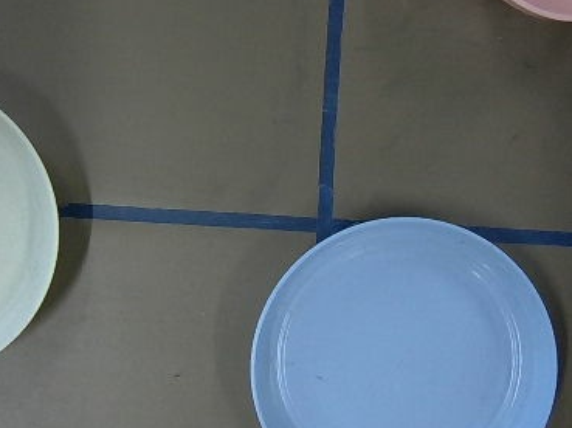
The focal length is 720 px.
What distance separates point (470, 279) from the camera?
48.9 cm

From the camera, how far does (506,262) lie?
18.59 inches

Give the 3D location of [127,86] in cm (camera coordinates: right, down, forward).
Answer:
(-10.8, -8.7, 48.8)

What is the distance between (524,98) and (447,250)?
11.6 centimetres

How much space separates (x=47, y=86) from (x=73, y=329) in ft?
0.552

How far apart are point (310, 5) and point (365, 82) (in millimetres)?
64

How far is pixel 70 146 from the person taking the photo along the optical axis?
0.490 meters

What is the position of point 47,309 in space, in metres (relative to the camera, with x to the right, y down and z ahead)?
(-0.165, 0.066, 0.495)

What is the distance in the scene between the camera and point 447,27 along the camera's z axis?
19.20 inches

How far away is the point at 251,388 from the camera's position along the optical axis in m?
0.500

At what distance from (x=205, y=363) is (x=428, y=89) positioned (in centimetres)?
24.2

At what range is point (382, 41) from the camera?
0.488 metres

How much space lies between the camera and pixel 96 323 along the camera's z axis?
1.627ft

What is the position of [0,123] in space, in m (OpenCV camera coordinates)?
(-0.185, -0.059, 0.463)

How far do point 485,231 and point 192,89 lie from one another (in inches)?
8.74

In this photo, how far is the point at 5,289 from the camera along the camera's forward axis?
48.6 cm

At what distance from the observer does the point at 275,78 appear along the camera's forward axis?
1.604ft

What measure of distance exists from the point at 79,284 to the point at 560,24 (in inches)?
14.60
